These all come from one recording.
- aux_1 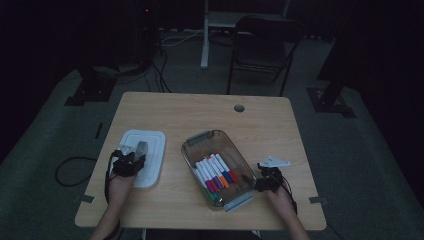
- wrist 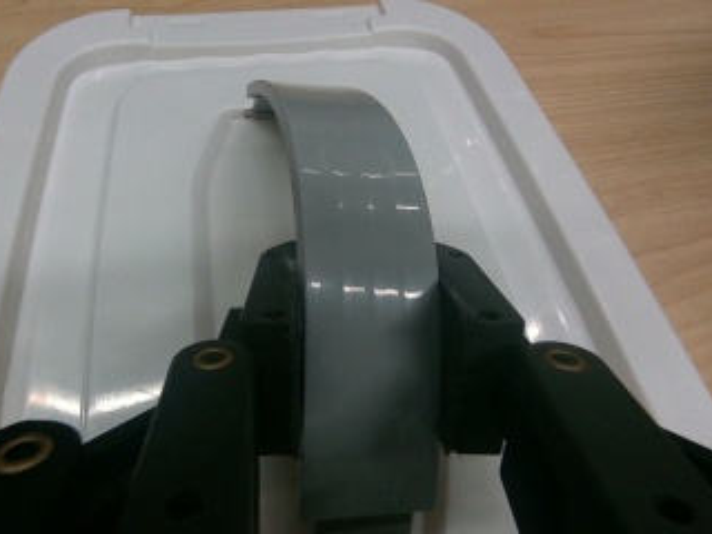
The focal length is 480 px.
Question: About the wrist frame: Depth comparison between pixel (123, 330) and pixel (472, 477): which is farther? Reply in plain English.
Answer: Between pixel (123, 330) and pixel (472, 477), the more distant from the lens is pixel (123, 330).

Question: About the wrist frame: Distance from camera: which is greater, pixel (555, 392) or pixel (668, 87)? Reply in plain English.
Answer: Of pixel (555, 392) and pixel (668, 87), the camera is farther from pixel (668, 87).

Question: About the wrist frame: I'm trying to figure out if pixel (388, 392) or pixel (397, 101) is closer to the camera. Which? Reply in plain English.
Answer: Of pixel (388, 392) and pixel (397, 101), the shallower in depth is pixel (388, 392).

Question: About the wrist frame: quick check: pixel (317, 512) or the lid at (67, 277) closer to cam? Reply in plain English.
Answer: Between the lid at (67, 277) and pixel (317, 512), the nearer to the camera turns out to be pixel (317, 512).

